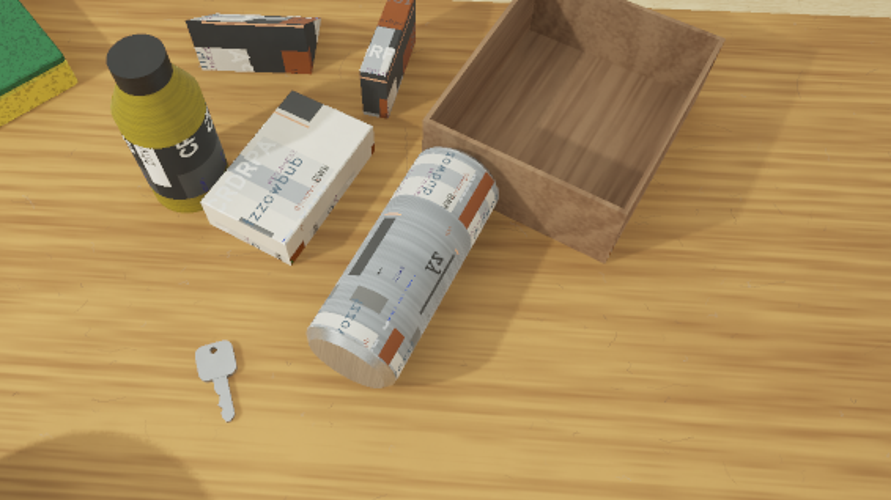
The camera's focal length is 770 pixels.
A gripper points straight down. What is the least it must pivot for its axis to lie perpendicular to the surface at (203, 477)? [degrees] 0
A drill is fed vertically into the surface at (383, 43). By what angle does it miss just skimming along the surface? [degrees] 90
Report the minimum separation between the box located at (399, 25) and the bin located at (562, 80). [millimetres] 41
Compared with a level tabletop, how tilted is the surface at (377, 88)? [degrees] 90
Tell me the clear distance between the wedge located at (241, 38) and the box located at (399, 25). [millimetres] 44
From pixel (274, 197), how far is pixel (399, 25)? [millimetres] 139
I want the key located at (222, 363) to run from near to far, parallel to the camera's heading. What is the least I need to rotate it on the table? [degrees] 22
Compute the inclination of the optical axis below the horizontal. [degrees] 60
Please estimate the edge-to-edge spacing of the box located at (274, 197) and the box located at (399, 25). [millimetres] 22
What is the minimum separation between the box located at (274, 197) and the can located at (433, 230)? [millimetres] 37
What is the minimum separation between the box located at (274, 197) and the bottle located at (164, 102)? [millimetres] 5
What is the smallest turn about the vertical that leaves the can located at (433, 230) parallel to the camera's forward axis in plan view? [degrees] 23
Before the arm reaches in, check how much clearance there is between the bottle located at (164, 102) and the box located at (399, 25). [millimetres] 94
